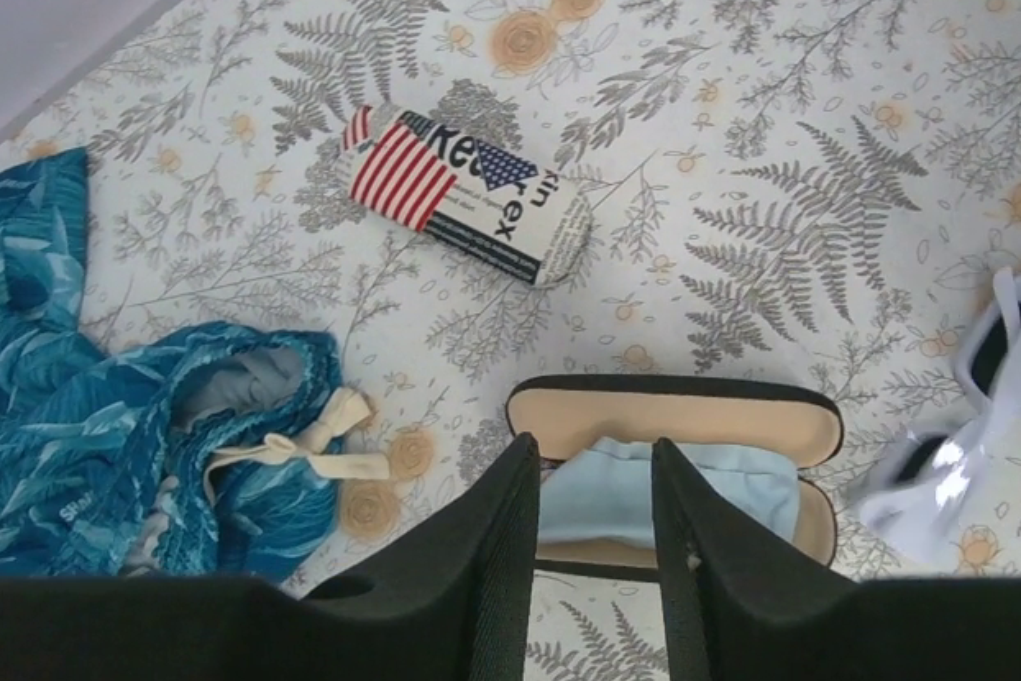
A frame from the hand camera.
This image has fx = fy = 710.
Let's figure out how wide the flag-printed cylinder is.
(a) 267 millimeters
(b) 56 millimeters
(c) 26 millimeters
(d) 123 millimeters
b

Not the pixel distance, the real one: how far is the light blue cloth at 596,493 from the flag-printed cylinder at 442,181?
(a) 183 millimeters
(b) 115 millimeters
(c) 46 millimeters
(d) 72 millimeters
a

